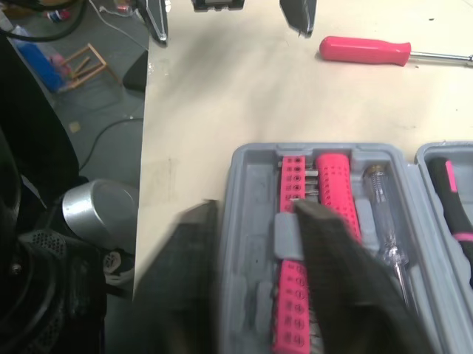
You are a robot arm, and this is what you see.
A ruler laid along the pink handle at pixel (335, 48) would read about 9 cm.
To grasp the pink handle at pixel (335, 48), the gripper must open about 2 cm.
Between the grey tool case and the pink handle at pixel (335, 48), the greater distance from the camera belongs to the pink handle.
